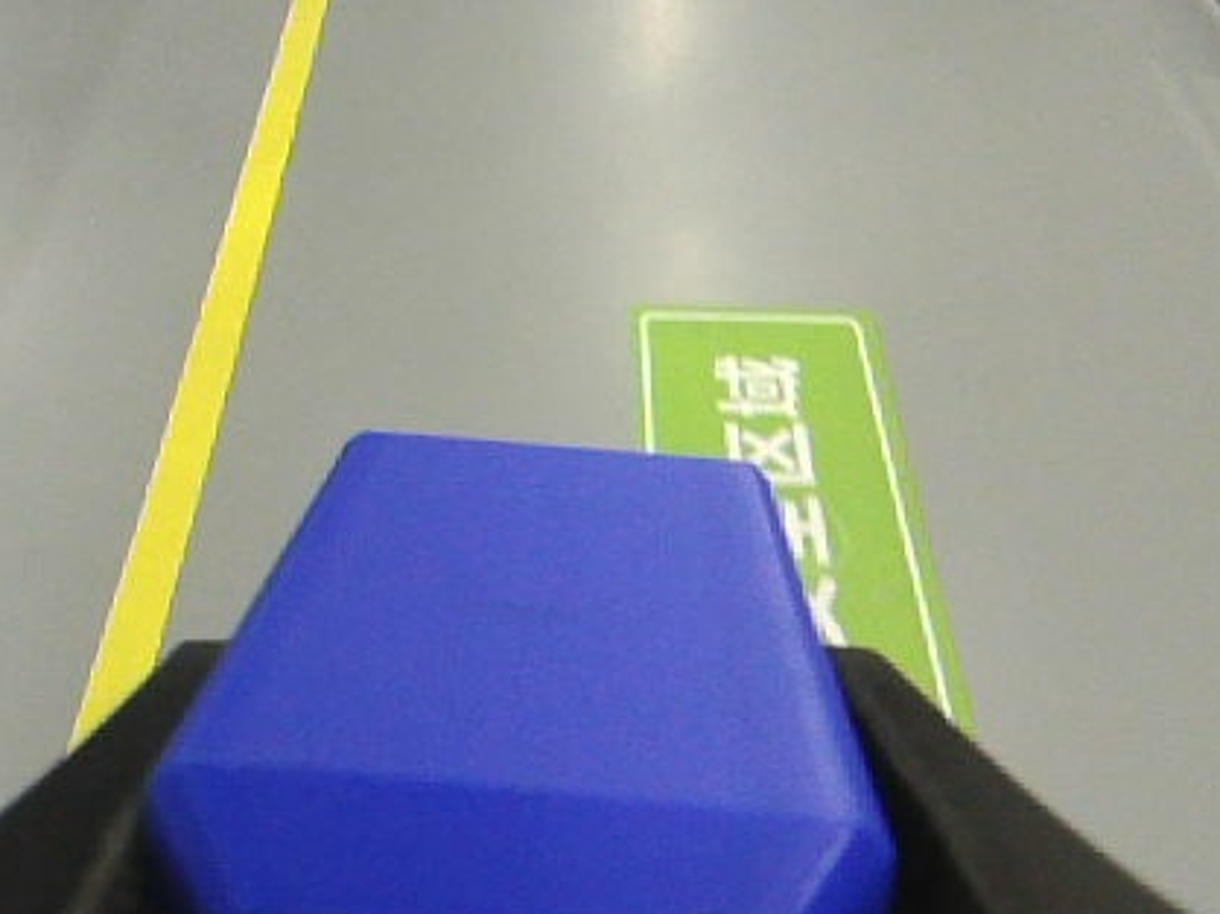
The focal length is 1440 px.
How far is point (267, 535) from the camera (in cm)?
144.7
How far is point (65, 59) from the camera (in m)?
2.138
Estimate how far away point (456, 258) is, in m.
1.799
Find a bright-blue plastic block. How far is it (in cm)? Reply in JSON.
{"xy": [512, 810], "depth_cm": 9.0}
